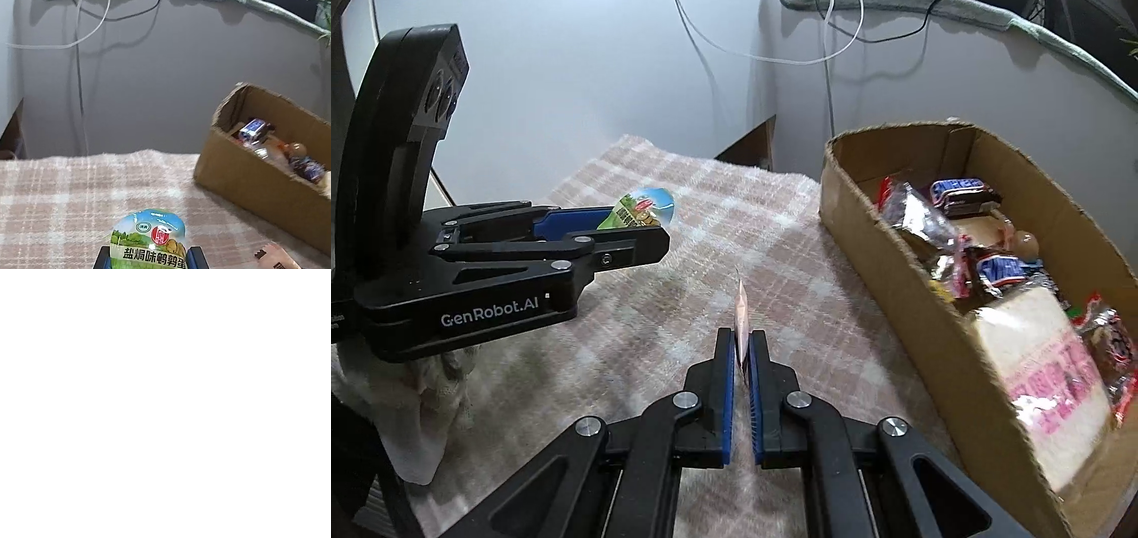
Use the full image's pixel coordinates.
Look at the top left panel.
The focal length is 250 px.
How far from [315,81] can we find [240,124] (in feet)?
1.848

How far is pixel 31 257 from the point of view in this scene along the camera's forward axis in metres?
0.137

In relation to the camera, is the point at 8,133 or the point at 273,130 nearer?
the point at 273,130

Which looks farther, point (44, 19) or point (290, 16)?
point (290, 16)

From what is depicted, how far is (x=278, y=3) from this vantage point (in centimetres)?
62.1

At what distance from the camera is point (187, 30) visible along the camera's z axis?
0.570 meters

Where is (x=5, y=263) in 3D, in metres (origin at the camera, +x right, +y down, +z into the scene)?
(-0.110, 0.082, 0.127)

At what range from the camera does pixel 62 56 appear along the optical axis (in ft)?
1.786

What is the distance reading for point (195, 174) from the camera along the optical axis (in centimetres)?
22.6

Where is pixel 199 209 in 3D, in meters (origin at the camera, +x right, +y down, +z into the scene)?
(0.029, 0.063, 0.204)

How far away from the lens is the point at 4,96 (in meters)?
0.435

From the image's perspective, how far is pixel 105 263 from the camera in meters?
0.093

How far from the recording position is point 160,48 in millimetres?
584

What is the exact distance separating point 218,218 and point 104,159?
0.118 meters

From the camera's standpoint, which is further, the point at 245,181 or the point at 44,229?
the point at 245,181

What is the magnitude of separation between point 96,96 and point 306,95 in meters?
0.650

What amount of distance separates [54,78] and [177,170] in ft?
1.542
